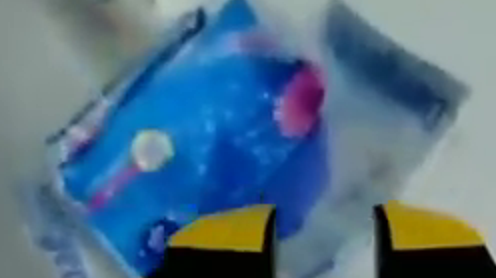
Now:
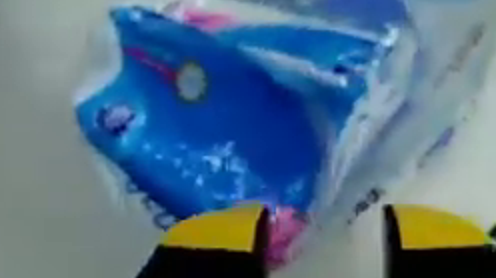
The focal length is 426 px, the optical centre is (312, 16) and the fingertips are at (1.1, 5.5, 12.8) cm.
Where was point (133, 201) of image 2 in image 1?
[47, 253]
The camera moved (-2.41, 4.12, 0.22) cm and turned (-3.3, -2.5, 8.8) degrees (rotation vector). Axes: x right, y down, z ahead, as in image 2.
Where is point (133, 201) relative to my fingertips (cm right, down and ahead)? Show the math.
Match in image 1: (47, 253)
Lens distortion: too large to triangulate
Depth ≈ 15.2 cm
Right of the camera ≈ -7.4 cm
Down from the camera ≈ 7.6 cm
Offset = (right, down, depth) - fingertips = (-7.4, 7.6, 15.2) - (1.1, 5.5, 12.8) = (-8.5, 2.1, 2.4) cm
If I closed now, would that point be between the fingertips? no
